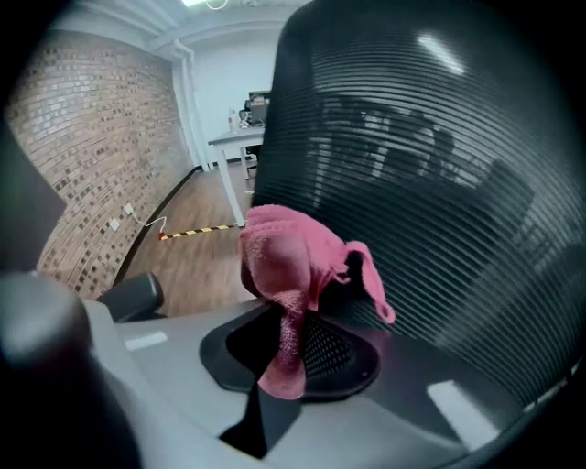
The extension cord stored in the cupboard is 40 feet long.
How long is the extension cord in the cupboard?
The extension cord is 40 feet long.
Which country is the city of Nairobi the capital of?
Nairobi is the capital of Kenya.
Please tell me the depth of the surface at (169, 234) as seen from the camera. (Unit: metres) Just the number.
1.147
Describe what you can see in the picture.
A crumpled pink cloth is in front of a black mesh chair back, with a wooden floor, a brick-patterned wall and a white table behind.
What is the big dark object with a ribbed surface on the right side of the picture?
A black mesh chair back
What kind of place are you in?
An indoor office or workspace
